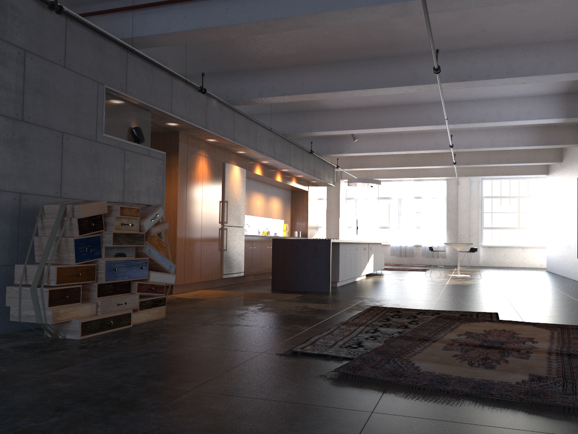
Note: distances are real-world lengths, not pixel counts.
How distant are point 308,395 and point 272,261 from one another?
21.3 feet

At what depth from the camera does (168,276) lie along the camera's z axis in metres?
5.92

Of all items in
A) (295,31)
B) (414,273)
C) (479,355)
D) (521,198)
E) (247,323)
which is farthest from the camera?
(521,198)

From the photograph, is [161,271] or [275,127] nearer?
[161,271]

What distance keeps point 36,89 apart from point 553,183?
16.2 m

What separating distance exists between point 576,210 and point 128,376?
1298cm

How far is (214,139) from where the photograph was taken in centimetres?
898

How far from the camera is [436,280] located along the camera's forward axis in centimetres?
1242

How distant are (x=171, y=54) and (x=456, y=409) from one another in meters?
7.43

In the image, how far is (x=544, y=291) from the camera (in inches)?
391

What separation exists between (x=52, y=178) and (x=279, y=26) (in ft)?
10.1

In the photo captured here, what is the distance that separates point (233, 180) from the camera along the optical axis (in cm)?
1013

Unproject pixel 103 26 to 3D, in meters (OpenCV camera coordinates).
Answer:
(-2.70, -2.61, 6.50)

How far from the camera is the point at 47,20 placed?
5.12 meters

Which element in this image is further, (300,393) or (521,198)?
(521,198)

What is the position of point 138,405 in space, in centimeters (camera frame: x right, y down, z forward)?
(-93, 96, 271)

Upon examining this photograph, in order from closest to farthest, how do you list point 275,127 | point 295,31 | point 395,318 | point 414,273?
point 395,318 → point 295,31 → point 275,127 → point 414,273

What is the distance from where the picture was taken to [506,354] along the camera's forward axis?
3953mm

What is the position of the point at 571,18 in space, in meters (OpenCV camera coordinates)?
(3.52, -2.82, 6.74)

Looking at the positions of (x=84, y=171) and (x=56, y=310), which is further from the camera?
(x=84, y=171)

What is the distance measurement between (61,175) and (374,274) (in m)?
10.5

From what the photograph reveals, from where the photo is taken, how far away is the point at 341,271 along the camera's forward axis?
33.9ft

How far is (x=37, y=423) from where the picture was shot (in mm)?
2423
